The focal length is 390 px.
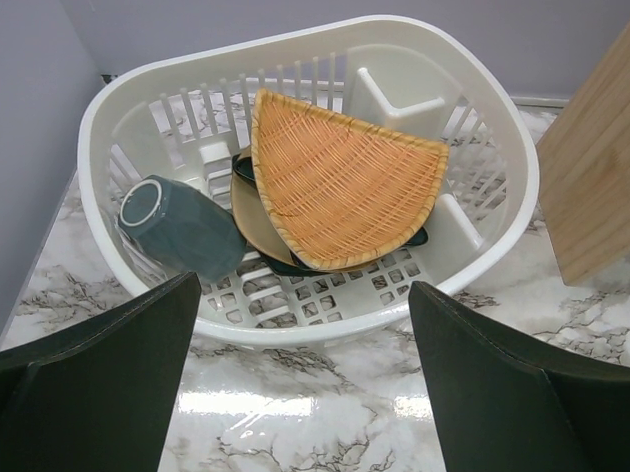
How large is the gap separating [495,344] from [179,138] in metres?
0.454

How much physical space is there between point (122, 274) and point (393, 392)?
28.6 cm

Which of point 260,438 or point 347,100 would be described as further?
point 347,100

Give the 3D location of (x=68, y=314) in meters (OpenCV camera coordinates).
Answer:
(-0.276, 0.088, 0.433)

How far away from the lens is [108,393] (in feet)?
0.289

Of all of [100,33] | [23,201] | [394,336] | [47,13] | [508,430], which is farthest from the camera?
[100,33]

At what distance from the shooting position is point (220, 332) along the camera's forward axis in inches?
10.51

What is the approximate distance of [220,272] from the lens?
0.403 meters

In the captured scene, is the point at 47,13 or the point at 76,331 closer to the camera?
the point at 76,331

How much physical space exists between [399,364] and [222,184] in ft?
0.979

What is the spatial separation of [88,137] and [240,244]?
17.0 cm

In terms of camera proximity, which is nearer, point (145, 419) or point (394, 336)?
point (145, 419)

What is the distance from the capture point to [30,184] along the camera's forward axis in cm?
48.6

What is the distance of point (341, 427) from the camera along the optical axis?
38.6 centimetres

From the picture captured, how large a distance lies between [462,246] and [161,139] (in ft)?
1.150

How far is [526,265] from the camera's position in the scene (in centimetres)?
48.1

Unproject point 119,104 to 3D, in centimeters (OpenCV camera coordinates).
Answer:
(-19.4, -13.0, 38.8)

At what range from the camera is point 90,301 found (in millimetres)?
441

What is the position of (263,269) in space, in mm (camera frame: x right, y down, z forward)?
(-57, 37, 431)

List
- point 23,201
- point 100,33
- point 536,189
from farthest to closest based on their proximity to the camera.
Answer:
point 100,33 > point 23,201 > point 536,189

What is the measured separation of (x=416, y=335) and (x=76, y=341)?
0.105 meters

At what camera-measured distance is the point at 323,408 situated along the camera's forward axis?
15.51 inches

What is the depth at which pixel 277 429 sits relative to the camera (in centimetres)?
38.3
